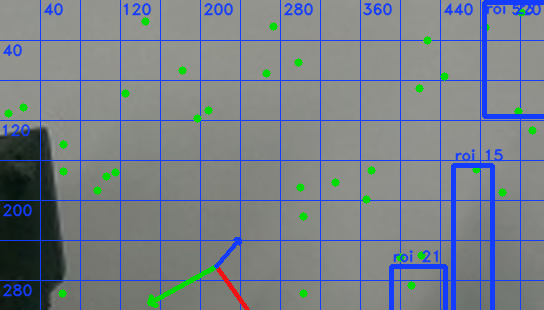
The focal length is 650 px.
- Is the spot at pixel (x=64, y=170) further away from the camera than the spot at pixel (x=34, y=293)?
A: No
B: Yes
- B
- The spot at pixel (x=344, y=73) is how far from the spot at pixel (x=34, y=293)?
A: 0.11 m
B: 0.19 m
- A
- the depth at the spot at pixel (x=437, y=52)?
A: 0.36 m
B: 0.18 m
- B
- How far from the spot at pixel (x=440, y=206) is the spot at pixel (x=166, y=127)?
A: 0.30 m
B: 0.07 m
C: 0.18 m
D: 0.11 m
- B
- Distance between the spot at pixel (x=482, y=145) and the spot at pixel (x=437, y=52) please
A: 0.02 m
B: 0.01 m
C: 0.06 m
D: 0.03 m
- D
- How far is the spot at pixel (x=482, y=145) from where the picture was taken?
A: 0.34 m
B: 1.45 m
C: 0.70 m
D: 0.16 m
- D
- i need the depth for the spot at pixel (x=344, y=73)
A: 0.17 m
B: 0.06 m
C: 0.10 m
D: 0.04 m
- A
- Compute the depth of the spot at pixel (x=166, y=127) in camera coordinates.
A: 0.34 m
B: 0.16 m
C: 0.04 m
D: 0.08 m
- B
